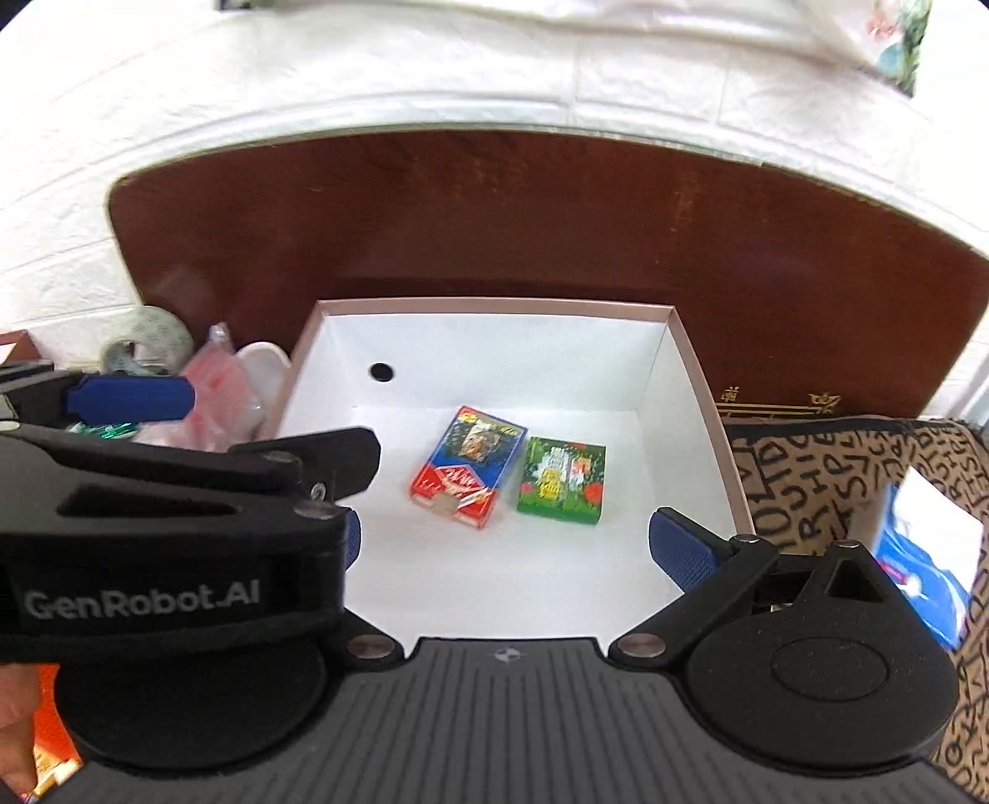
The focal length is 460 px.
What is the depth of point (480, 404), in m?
0.40
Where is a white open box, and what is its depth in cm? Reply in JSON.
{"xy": [494, 305], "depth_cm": 32.0}
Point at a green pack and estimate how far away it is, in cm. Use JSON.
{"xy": [561, 479], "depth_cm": 33.5}
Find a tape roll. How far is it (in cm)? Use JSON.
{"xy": [148, 344], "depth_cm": 30.2}
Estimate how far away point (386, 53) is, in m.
0.22
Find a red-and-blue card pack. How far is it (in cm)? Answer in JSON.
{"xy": [469, 466], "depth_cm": 34.5}
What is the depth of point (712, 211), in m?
0.27
